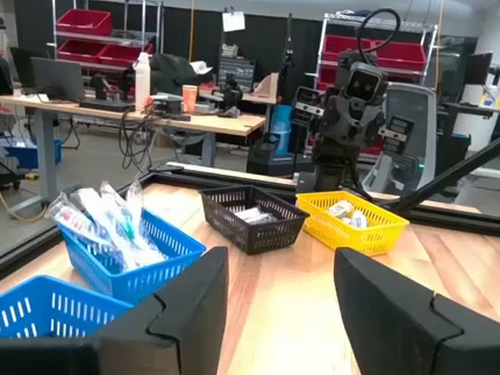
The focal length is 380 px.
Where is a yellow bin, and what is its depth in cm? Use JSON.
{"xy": [371, 240], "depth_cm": 53.7}
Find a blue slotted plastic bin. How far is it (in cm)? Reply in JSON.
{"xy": [45, 309], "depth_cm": 33.2}
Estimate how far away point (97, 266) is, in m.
0.36
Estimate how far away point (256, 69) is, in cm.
459.0
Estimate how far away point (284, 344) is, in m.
0.37
